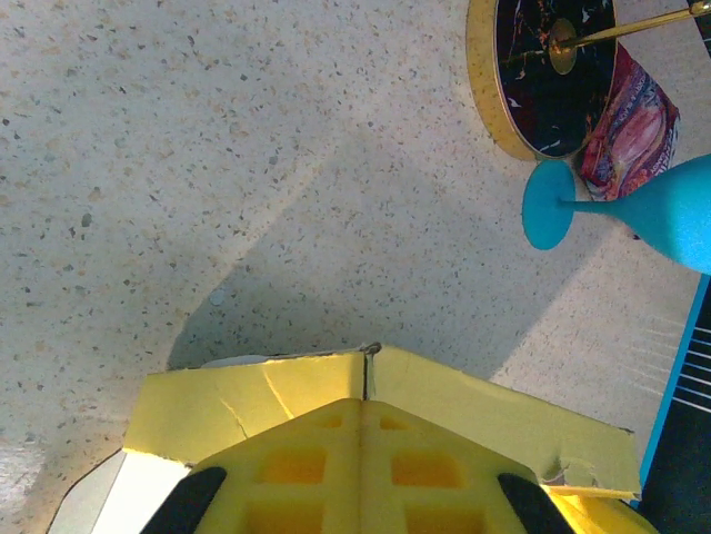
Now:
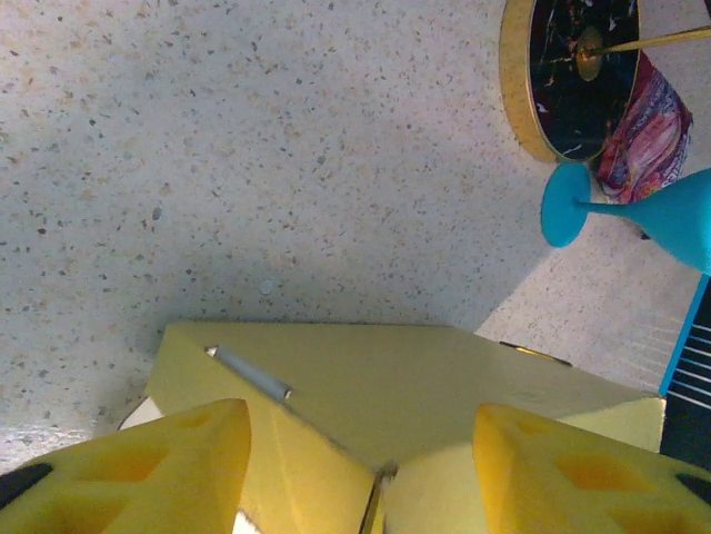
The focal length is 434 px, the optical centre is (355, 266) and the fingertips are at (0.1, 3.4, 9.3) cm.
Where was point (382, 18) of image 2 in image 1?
[334, 11]
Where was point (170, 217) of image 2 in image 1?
[102, 224]
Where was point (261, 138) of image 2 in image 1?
[204, 138]
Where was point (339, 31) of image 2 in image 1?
[286, 25]
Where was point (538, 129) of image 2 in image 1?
[512, 125]
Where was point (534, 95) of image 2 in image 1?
[505, 89]
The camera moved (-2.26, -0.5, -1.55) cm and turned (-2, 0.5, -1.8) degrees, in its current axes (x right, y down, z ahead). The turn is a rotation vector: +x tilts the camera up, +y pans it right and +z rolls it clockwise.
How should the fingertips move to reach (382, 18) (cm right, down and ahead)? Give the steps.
Match in image 1: (334, 11)
Lens distortion: small
With the camera's turn undone = (334, 11) rotated by (2, -0.5, 1.8) degrees = (338, -11)
Disparity in x = 338 - 382 = -44 px
Pixels from centre = 338 - 355 = -17 px
Depth = (focal length · move right - pixels from centre · move ahead) / disparity = (434 · (-2.26) - (-17) · (-1.55)) / (-44) = (-980.84 - 26.35) / (-44) = -1007.19 / (-44) = 22.9 cm
Right of the camera ≈ 1.5 cm
Down from the camera ≈ -13.2 cm
Offset = (right, down, depth) - fingertips = (1.5, -13.2, 22.9) - (0.1, 3.4, 9.3) = (1.4, -16.6, 13.6) cm
Would the fingertips close on that exact spot? no
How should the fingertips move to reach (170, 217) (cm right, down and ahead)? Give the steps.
Match in image 1: (102, 224)
Lens distortion: small
With the camera's turn undone = (102, 224) rotated by (2, -0.5, 1.8) degrees = (97, 200)
Disparity in x = 97 - 170 = -73 px
Pixels from centre = 97 - 355 = -258 px
Depth = (focal length · move right - pixels from centre · move ahead) / disparity = (434 · (-2.26) - (-258) · (-1.55)) / (-73) = (-980.84 - 399.9) / (-73) = -1380.74 / (-73) = 18.9 cm
Right of the camera = (x - centre x) · depth / focal length = (170 - 355) · 18.9 / 434 = -8.1 cm
Down from the camera = (y - centre y) · depth / focal length = (217 - 266) · 18.9 / 434 = -2.1 cm
Offset = (right, down, depth) - fingertips = (-8.1, -2.1, 18.9) - (0.1, 3.4, 9.3) = (-8.2, -5.5, 9.6) cm
Would the fingertips close on that exact spot? no
